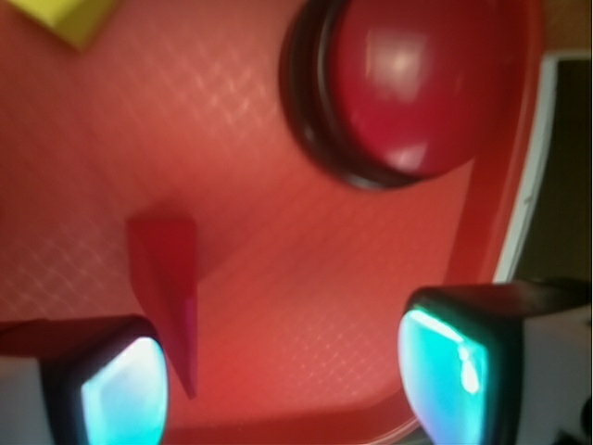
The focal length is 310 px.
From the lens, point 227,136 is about 0.107 m away.
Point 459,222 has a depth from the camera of 0.141 m.
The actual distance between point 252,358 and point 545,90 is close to 0.189 m.
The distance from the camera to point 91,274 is 0.106 m.
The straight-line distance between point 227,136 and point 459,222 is 0.112 m.
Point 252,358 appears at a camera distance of 0.131 m.
